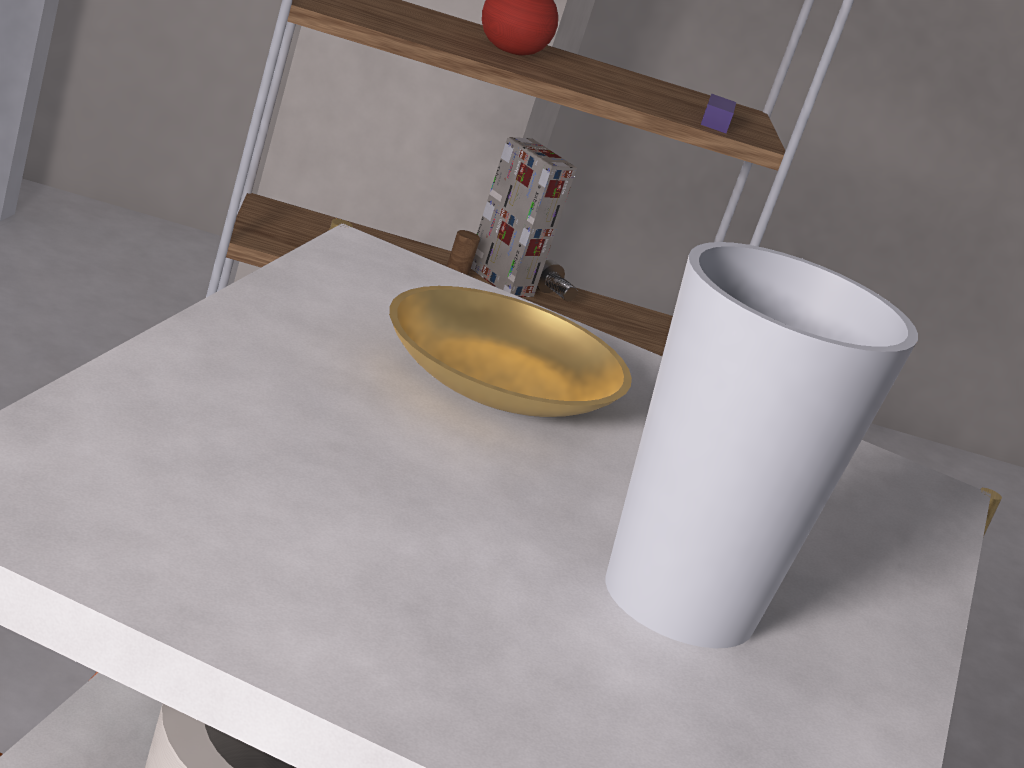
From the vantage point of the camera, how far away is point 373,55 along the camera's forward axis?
3.143 metres

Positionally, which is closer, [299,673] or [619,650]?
[299,673]

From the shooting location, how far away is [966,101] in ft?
13.517

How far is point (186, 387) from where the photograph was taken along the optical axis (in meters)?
0.574

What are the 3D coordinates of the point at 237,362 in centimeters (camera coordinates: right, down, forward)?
(-9.3, -0.7, 60.2)

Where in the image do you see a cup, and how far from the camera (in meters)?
(747,435), 0.490 meters

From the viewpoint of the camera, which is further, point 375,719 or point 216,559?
point 216,559

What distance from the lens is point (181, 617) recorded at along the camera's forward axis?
0.457 metres

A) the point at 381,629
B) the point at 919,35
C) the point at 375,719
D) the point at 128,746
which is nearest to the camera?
the point at 375,719

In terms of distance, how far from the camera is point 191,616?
1.504ft

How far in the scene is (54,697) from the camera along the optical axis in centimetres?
250.2

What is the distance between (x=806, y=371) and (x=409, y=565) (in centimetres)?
12.8

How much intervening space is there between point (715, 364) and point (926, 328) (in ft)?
13.055

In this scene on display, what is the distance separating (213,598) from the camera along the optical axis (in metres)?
0.469

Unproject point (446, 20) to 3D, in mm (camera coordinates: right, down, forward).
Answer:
(-73, -406, 1993)

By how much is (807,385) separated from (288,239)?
5.157 ft

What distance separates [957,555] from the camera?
2.100 feet

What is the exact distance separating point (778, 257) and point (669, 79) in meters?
3.639
